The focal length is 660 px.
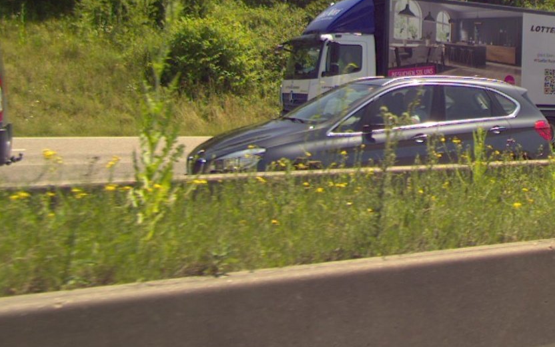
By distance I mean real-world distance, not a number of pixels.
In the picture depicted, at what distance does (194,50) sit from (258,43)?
3.21 metres

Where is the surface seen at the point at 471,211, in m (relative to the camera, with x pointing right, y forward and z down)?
(1.05, 3.50, 0.21)

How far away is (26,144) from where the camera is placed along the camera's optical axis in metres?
9.31

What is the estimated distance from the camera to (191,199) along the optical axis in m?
3.69

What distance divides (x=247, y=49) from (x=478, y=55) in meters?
13.5

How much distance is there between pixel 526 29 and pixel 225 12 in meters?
16.6

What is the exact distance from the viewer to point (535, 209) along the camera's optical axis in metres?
3.42

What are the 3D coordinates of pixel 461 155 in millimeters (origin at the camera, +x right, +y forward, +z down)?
(1221, 4265, -100)

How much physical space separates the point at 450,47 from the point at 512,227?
1276 cm

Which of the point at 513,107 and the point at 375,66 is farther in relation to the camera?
the point at 375,66

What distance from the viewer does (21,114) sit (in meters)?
9.24

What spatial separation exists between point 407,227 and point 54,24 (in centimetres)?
2689

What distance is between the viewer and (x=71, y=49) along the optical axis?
2677cm

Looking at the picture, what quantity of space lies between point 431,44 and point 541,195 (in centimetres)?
1198

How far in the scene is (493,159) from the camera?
4.67 meters

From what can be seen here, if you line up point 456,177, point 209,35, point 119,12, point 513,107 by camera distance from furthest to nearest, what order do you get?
point 119,12, point 209,35, point 513,107, point 456,177

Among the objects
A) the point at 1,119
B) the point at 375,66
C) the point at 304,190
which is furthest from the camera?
the point at 375,66

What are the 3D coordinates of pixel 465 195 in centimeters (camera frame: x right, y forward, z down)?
(101, 347, 12)

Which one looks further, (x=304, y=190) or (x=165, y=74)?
(x=165, y=74)

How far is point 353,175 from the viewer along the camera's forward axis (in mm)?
4188

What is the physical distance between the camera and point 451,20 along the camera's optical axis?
15210 mm

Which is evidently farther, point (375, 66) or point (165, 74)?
point (165, 74)

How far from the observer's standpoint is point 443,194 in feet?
13.3
